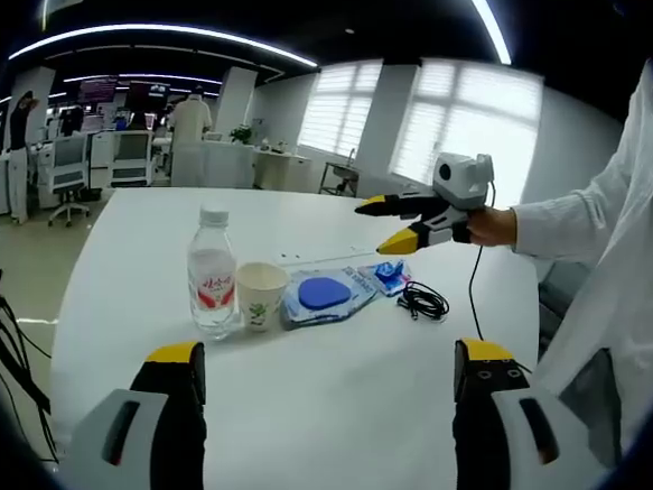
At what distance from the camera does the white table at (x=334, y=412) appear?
about 226 millimeters
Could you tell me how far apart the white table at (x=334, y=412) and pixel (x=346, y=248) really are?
about 496 millimeters
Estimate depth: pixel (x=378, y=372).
about 297 millimeters
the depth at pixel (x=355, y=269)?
about 572 millimeters
